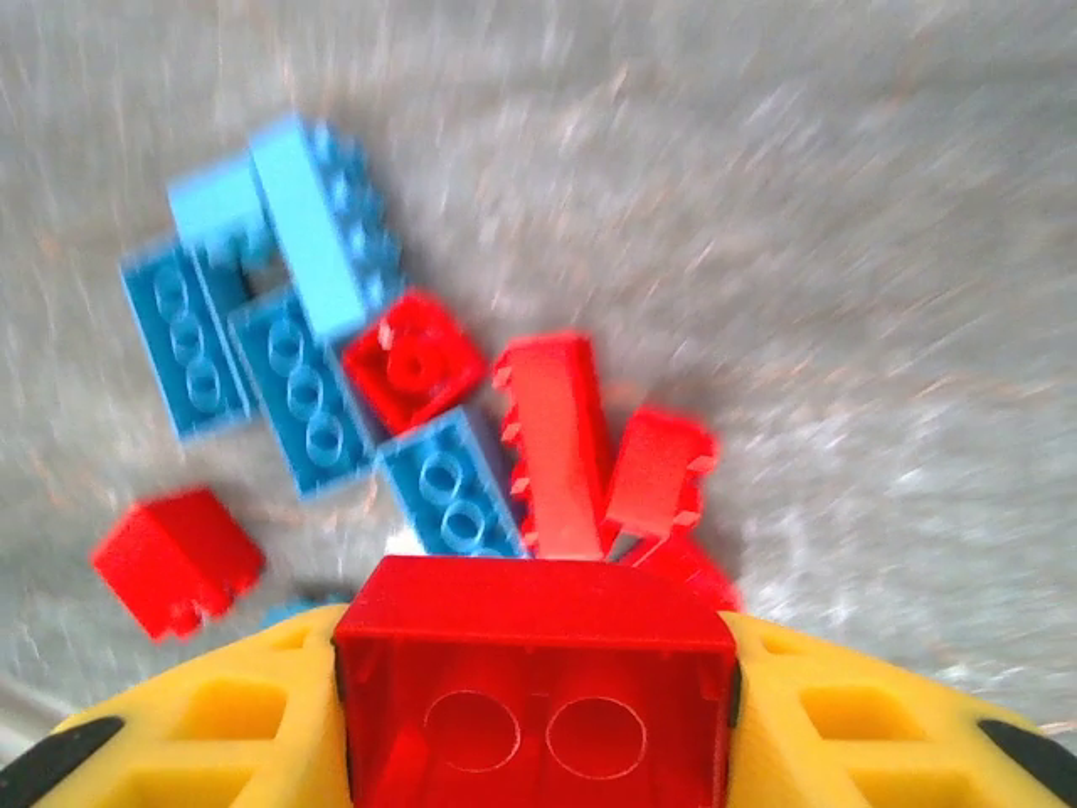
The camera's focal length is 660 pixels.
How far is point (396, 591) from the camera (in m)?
0.086
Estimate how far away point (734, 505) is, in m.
0.202
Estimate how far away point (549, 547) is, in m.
0.185
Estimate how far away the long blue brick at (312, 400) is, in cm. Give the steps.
True size ≈ 6.3 cm
Edge pixels: (269, 296), (347, 481)
Size in pixels = √((347 − 269)² + (481 − 296)²) = 201 px
Depth = focal length × true size ÷ size in pixels = 660 × 6.3 ÷ 201 = 20.7 cm
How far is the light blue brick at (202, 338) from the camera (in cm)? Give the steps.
True size ≈ 6.4 cm
Edge pixels: (169, 244), (233, 425)
Size in pixels = √((233 − 169)² + (425 − 244)²) = 192 px
Depth = focal length × true size ÷ size in pixels = 660 × 6.4 ÷ 192 = 22.0 cm
